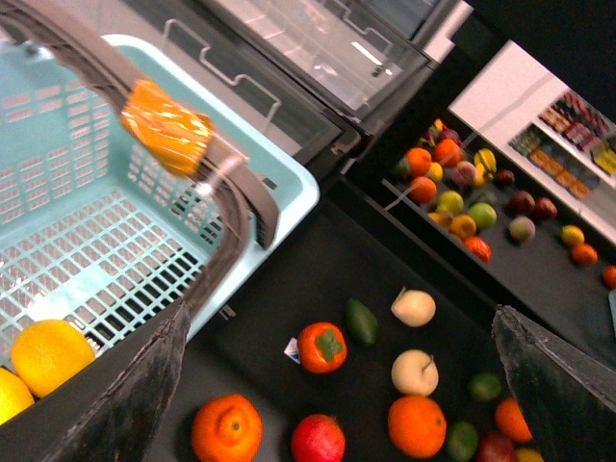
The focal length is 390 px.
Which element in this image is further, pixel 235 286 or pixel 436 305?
pixel 436 305

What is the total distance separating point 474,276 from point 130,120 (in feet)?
3.24

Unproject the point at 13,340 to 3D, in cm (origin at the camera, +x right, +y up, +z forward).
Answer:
(-29.0, -10.3, 37.6)

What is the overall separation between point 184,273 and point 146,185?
0.13 metres

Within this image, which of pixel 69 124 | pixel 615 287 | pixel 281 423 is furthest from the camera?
pixel 615 287

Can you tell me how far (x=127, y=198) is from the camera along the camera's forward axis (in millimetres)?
520

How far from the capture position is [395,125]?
2.692 ft

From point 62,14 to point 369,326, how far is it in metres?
0.66

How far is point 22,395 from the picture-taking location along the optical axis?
0.33 metres

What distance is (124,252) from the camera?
47.9 centimetres

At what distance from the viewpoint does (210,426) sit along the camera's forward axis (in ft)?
1.62

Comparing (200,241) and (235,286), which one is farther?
(200,241)

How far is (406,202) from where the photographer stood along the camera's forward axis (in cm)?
101.4

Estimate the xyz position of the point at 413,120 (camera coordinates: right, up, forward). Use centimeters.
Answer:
(21.9, 23.9, 79.5)

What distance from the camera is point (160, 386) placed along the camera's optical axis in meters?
0.08

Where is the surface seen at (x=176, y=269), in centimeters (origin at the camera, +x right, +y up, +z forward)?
(-17.1, -4.4, 50.1)

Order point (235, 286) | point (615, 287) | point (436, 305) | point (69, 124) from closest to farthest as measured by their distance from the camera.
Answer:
point (235, 286) → point (69, 124) → point (436, 305) → point (615, 287)

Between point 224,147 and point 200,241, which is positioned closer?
point 224,147

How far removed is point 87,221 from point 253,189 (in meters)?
0.36

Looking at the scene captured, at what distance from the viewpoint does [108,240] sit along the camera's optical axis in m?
0.48

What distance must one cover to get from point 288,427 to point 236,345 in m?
0.15

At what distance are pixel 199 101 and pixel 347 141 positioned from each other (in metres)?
0.51

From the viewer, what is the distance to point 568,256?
4.750ft
